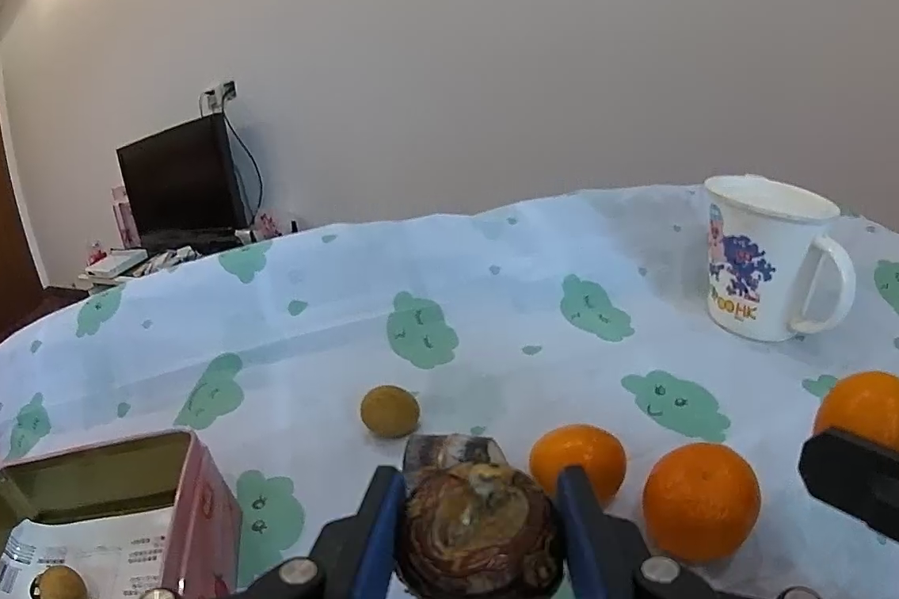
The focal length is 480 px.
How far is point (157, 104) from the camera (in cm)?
150.6
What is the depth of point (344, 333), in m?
0.314
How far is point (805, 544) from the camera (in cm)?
15.8
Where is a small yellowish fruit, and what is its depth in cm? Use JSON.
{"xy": [389, 411], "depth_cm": 23.3}
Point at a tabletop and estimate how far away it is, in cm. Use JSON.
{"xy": [494, 306], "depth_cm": 33.4}
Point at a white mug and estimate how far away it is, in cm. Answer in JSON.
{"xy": [771, 258], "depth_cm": 25.7}
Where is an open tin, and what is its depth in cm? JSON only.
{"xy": [98, 473], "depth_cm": 17.7}
